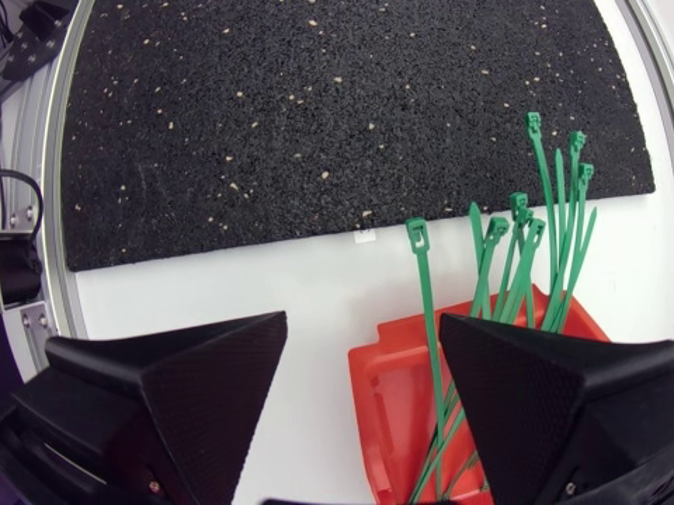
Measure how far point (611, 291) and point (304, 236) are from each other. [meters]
0.290 meters
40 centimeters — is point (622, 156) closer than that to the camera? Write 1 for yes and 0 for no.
1
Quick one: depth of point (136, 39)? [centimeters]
20.5 centimeters
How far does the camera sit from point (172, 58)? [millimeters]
206 millimeters
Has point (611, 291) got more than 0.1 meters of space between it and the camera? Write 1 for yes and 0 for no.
1
